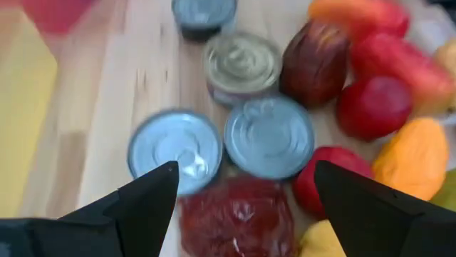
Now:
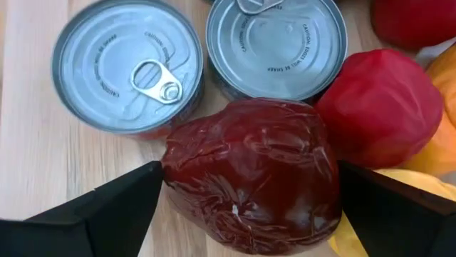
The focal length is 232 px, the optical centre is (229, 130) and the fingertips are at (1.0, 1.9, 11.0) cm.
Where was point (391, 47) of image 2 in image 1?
[352, 138]
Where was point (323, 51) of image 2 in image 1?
[301, 144]
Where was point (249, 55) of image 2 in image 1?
[252, 146]
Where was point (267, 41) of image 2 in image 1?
[264, 137]
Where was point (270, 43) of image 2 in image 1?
[266, 139]
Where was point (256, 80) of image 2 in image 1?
[257, 162]
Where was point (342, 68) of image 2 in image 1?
[312, 156]
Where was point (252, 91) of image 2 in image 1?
[254, 170]
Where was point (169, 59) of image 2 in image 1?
[200, 148]
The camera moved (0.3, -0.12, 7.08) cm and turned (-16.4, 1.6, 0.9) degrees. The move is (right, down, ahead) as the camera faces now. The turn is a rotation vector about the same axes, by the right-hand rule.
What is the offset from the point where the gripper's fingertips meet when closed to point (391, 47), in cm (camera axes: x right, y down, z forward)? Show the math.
Same point in image 1: (352, 138)
Lens distortion: small
Without the rotation = (352, 138) rotated by (16.4, -1.6, -0.9) degrees = (347, 69)
Disparity in x = 347 - 391 = -44 px
Pixels from centre = 347 - 229 = 118 px
Depth = (focal length × move right - pixels from centre × move ahead) / disparity = (232 × 0.3 - 118 × 7.08) / (-44) = (69.6 - 835.44) / (-44) = -765.84 / (-44) = 17.4 cm
Right of the camera ≈ 12.4 cm
Down from the camera ≈ -6.3 cm
Offset = (right, down, depth) - fingertips = (12.4, -6.3, 17.4) - (1.0, 1.9, 11.0) = (11.4, -8.2, 6.4) cm
Is that point where the fingertips would close? no
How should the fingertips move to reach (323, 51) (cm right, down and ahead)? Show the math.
Same point in image 1: (301, 144)
Lens distortion: small
Without the rotation = (301, 144) rotated by (16.4, -1.6, -0.9) degrees = (295, 76)
Disparity in x = 295 - 323 = -28 px
Pixels from centre = 295 - 229 = 66 px
Depth = (focal length × move right - pixels from centre × move ahead) / disparity = (232 × 0.3 - 66 × 7.08) / (-28) = (69.6 - 467.28) / (-28) = -397.68 / (-28) = 14.2 cm
Right of the camera = (x - centre x) × depth / focal length = (323 - 229) × 14.2 / 232 = 5.8 cm
Down from the camera = (y - centre y) × depth / focal length = (51 - 130) × 14.2 / 232 = -4.8 cm
Offset = (right, down, depth) - fingertips = (5.8, -4.8, 14.2) - (1.0, 1.9, 11.0) = (4.8, -6.7, 3.2) cm
Is that point where the fingertips would close? no
